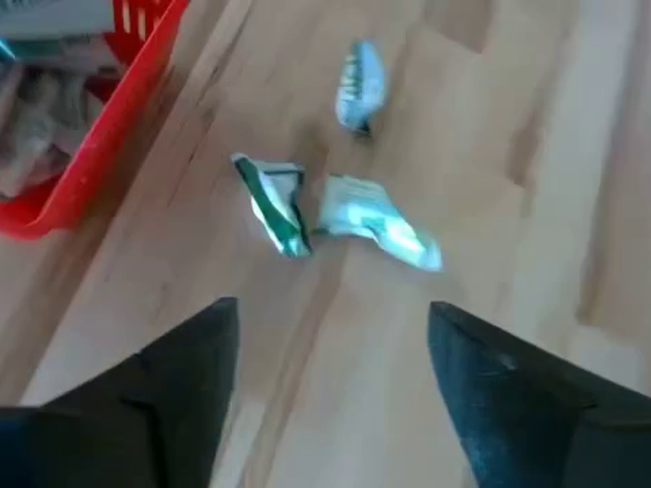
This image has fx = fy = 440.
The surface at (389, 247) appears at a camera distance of 0.194 m.
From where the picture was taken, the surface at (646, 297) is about 0.242 m away.
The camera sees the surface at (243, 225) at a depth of 0.193 m.
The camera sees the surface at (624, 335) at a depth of 0.233 m.
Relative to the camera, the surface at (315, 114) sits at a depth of 0.214 m.
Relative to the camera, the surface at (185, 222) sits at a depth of 0.186 m.
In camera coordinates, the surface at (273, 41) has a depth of 0.216 m.
